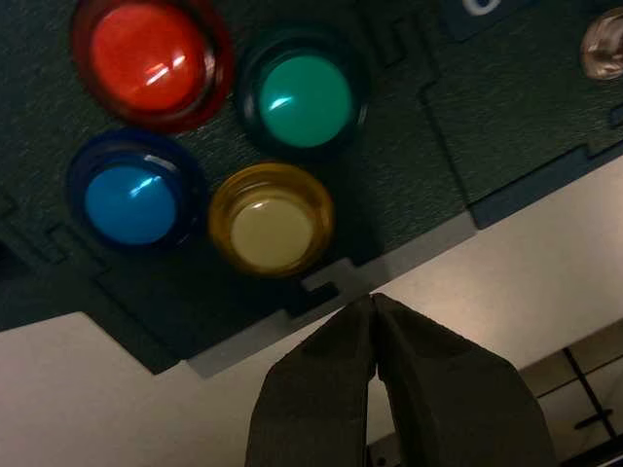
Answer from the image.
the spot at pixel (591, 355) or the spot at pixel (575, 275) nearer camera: The spot at pixel (575, 275)
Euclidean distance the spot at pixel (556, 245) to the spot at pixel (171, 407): 25.8 centimetres
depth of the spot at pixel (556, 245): 24.2 centimetres
